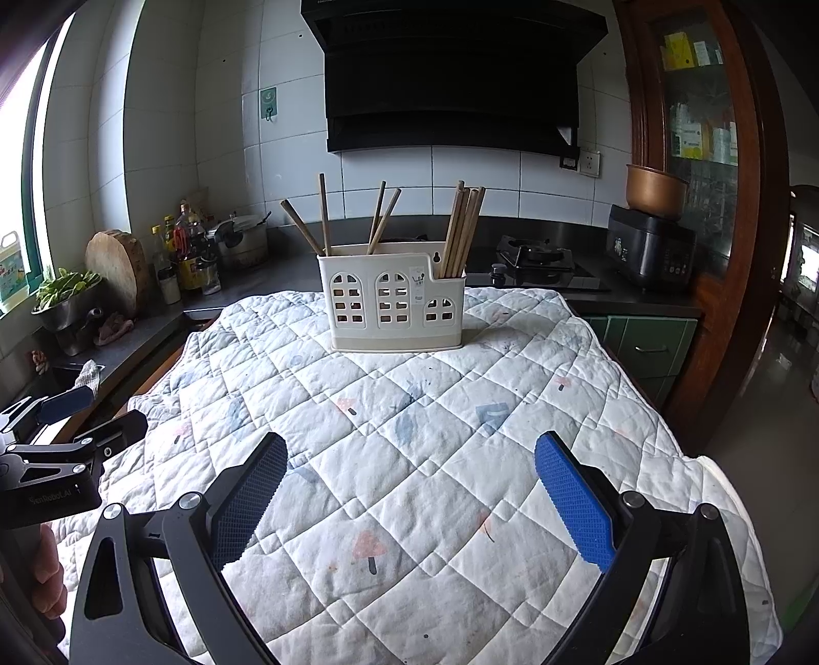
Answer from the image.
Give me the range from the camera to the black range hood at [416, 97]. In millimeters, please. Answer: 798 mm
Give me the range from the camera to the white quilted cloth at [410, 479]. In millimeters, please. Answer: 264 mm
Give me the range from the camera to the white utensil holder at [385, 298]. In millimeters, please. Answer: 412 mm
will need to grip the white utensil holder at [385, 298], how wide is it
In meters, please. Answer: 0.187 m
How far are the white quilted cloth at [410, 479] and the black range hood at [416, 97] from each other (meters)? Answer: 1.083 m
